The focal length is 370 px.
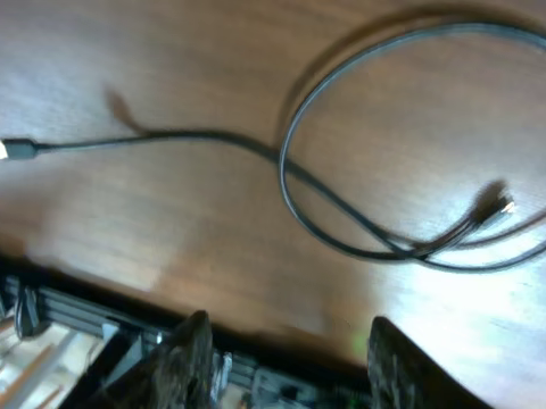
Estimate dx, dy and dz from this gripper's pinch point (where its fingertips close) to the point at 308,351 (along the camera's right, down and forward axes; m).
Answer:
(0.033, 0.119, 0.289)

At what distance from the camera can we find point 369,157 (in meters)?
0.26

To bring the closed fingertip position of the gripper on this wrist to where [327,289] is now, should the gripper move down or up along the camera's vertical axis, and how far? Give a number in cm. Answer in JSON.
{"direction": "down", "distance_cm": 4.3}

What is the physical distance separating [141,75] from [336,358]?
0.32 m

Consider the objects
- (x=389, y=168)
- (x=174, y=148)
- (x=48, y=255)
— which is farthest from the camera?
(x=48, y=255)

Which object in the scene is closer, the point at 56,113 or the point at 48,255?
the point at 56,113

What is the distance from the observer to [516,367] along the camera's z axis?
32.4cm

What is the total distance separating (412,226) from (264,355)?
0.711 feet

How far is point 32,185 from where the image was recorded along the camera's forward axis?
36.4cm

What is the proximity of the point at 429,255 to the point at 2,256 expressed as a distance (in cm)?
45.7

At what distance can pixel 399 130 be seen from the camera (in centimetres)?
24.7

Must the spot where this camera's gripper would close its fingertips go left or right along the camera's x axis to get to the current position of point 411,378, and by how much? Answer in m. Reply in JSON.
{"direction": "right", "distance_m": 0.019}

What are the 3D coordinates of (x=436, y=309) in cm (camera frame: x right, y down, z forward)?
(14.3, 9.2, 31.5)

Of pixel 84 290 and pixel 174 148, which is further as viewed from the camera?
pixel 84 290

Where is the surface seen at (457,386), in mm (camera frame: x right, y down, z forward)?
(31, 31, 60)

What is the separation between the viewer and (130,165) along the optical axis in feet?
1.06

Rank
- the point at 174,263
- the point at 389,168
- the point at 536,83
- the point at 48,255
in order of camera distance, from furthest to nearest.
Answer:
the point at 48,255, the point at 174,263, the point at 389,168, the point at 536,83

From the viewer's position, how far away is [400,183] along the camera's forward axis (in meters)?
0.27

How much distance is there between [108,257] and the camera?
1.275 feet

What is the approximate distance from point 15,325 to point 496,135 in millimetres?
509

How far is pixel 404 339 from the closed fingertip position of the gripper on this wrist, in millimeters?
30

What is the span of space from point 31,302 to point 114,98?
269 mm

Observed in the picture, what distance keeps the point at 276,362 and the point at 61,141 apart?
0.962 ft

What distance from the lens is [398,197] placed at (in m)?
0.27

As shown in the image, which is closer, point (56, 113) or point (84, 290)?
point (56, 113)

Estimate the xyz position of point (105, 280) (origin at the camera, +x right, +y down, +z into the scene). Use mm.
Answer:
(-181, 82, 409)

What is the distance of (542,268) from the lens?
0.884 feet
